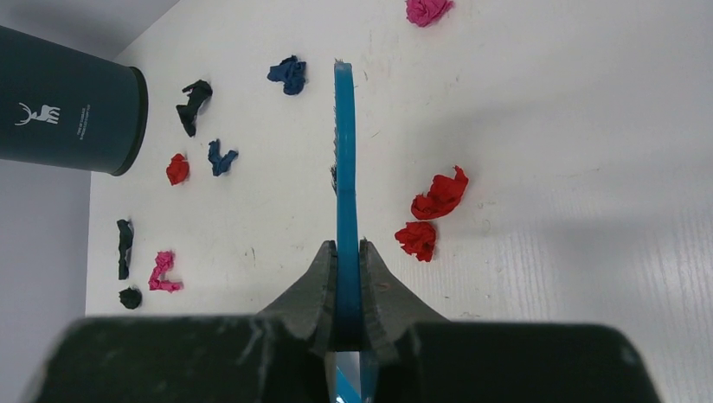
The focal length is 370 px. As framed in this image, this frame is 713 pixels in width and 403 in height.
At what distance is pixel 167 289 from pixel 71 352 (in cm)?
64.0

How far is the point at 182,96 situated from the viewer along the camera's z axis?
2.077ft

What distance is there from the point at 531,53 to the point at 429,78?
91 millimetres

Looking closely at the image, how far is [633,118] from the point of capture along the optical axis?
10.18 inches

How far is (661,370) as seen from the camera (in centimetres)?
23.9

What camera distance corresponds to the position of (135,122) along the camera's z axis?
70.2cm

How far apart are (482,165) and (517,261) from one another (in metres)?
0.084

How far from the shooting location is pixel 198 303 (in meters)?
0.558

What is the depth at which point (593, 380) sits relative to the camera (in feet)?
0.100

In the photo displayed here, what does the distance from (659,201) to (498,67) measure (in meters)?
0.156

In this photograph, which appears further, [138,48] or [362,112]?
[138,48]

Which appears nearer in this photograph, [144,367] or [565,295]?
[144,367]

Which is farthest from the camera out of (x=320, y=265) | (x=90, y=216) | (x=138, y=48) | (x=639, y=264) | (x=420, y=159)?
(x=90, y=216)

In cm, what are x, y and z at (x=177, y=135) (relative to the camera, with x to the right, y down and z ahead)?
(-30.8, -11.4, 63.1)

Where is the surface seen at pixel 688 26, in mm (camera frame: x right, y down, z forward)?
(217, -114, 246)

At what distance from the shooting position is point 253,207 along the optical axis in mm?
497

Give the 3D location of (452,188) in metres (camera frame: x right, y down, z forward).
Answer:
(0.079, -0.012, 0.310)

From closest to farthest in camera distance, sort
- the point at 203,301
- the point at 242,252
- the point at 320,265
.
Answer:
1. the point at 320,265
2. the point at 242,252
3. the point at 203,301

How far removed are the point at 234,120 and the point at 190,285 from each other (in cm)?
26.4

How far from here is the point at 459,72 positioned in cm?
33.8

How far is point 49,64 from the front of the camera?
60.2 centimetres

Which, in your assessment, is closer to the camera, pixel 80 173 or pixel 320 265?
pixel 320 265

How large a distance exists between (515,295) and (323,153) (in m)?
0.249
